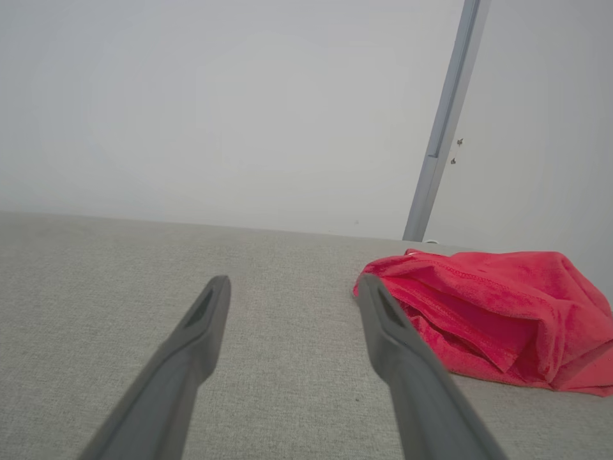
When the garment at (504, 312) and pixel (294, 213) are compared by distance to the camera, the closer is the garment at (504, 312).
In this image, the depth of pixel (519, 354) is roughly 253mm.
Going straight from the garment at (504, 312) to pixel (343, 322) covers 128mm.
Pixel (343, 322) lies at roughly 296mm from the camera.
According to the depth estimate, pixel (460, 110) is 646mm from the camera.
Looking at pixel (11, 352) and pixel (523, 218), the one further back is pixel (523, 218).
